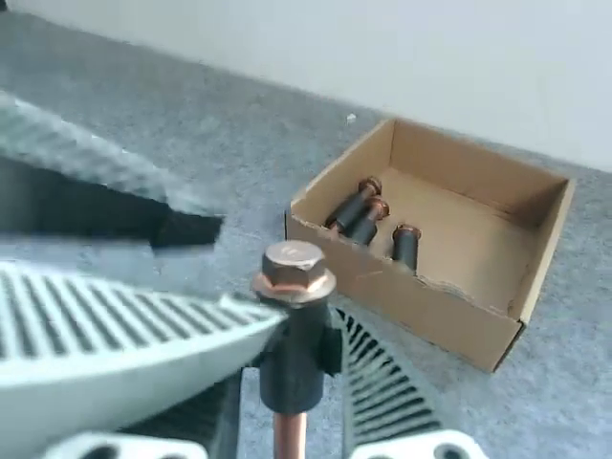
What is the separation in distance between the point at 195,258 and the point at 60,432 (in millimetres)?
255

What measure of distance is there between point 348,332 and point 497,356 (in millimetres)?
169

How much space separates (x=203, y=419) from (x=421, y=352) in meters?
0.207

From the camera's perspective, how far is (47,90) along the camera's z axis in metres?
0.502

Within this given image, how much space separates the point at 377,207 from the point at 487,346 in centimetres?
14.0

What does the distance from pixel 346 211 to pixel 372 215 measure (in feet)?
0.068

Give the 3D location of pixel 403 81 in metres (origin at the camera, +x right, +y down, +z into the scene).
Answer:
(0.091, -0.158, 0.460)

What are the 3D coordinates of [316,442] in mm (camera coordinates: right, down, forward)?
(-1, 109, 223)

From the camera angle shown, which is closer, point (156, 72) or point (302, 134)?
point (302, 134)

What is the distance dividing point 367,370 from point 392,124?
0.309m

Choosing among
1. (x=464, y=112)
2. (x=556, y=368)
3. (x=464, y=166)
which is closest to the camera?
(x=556, y=368)

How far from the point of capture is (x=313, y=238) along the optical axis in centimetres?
27.4

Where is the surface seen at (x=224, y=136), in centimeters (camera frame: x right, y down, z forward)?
(-9.7, -9.7, 44.8)

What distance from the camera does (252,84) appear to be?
0.546 metres

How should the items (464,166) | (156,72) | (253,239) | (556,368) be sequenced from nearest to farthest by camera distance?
(556,368) < (253,239) < (464,166) < (156,72)

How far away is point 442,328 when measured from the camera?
0.842 feet

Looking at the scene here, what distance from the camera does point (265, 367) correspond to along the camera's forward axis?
0.117m

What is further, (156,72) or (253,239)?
(156,72)

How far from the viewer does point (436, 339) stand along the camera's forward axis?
0.266 m

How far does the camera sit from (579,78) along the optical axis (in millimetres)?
397

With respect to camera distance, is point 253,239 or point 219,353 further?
point 253,239

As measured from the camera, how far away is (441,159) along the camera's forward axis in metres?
0.369

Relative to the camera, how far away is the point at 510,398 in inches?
9.72
